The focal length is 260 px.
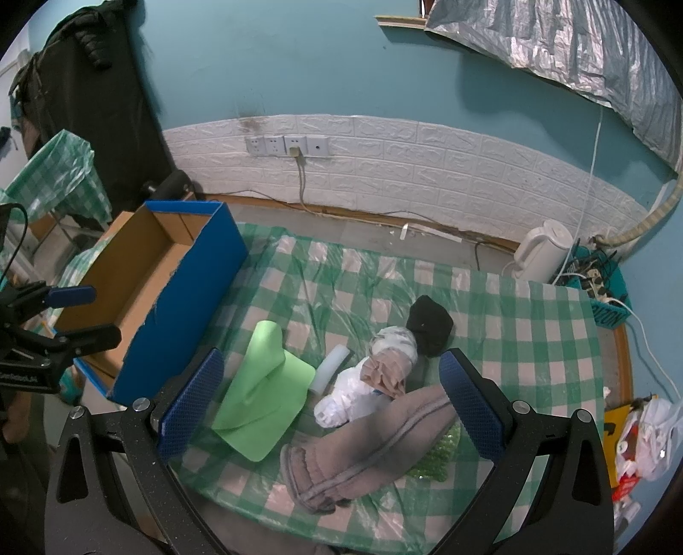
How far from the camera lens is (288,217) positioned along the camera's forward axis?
3.506 ft

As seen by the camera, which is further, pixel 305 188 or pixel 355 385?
pixel 305 188

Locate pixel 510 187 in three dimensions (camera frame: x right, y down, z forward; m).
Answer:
(0.591, -0.292, 0.679)

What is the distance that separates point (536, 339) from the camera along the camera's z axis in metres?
0.302

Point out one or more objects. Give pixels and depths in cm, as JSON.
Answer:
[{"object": "bench", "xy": [534, 324], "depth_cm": 31.4}]

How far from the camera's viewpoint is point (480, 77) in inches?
18.18

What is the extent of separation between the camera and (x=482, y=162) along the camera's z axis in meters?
0.662

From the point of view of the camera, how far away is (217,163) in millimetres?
1021

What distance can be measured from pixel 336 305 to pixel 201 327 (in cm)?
19.9

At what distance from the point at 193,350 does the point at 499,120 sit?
893 millimetres

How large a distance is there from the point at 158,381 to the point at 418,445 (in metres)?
0.308

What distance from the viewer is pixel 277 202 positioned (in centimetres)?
110.3

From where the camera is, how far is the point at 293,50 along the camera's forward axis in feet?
1.850

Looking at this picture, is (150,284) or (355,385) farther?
(150,284)

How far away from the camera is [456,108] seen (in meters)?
0.569

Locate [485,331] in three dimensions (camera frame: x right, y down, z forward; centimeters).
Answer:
(22.3, 7.9, 32.6)

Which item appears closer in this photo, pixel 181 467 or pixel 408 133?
pixel 181 467

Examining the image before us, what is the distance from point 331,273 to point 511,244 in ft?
2.724
